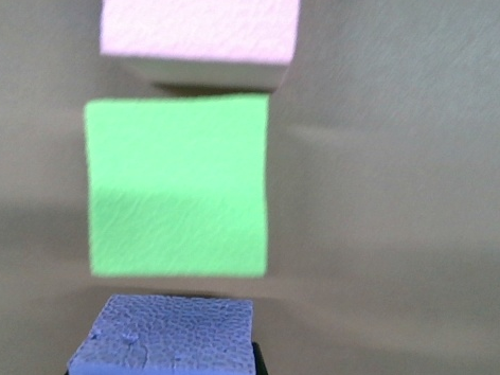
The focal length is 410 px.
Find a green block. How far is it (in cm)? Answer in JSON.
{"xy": [176, 164], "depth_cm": 13.5}
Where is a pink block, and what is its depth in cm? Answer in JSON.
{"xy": [192, 19], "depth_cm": 12.2}
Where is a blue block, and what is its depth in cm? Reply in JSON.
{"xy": [161, 371], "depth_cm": 12.5}
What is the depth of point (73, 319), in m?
0.214
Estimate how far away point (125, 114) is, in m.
0.134
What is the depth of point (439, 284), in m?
0.190
